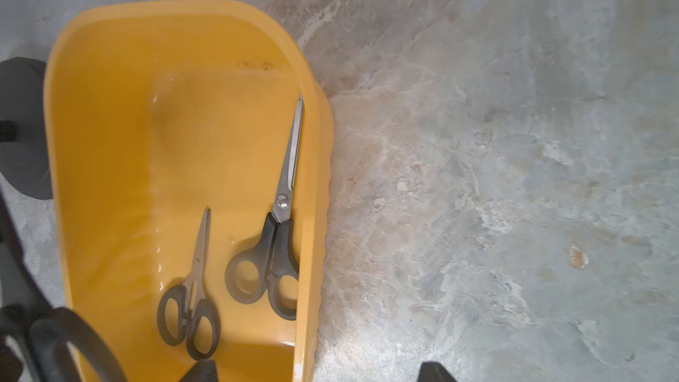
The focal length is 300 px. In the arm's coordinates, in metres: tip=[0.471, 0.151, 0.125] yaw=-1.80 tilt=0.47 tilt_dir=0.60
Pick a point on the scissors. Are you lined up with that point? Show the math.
Scissors: pixel (270, 256)
Going straight down, the gripper lands at: (375, 261)
Gap right in the picture ≈ -0.075 m
Gap up in the picture ≈ -0.005 m
Picture right, in the arm's axes = (cos(yaw), sin(yaw)) = (cos(-1.80), sin(-1.80)) = (-0.227, -0.974)
Picture up, in the arm's axes = (-sin(yaw), cos(yaw)) = (0.974, -0.227)
Move = gap right × picture right + gap up × picture up = -0.075 × (-0.227, -0.974) + (-0.005) × (0.974, -0.227) = (0.012, 0.074) m
Goal = tip + move = (0.471, 0.151) + (0.012, 0.074) = (0.483, 0.225) m
Length of the move = √(0.012² + 0.074²) = 0.075 m
Lined up (within 0.02 m)? 0.075 ≥ 0.02, so no
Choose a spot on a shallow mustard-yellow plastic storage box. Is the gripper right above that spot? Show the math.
Shallow mustard-yellow plastic storage box: pixel (178, 80)
Going straight down, the gripper lands at: (375, 261)
Gap right in the picture ≈ -0.143 m
Gap up in the picture ≈ 0.109 m
Picture right, in the arm's axes = (cos(yaw), sin(yaw)) = (cos(-1.80), sin(-1.80)) = (-0.227, -0.974)
Picture up, in the arm's axes = (-sin(yaw), cos(yaw)) = (0.974, -0.227)
Move = gap right × picture right + gap up × picture up = -0.143 × (-0.227, -0.974) + 0.109 × (0.974, -0.227) = (0.139, 0.115) m
Goal = tip + move = (0.471, 0.151) + (0.139, 0.115) = (0.610, 0.266) m
Length of the move = √(0.139² + 0.115²) = 0.180 m
Lined up (within 0.02 m)? 0.180 ≥ 0.02, so no
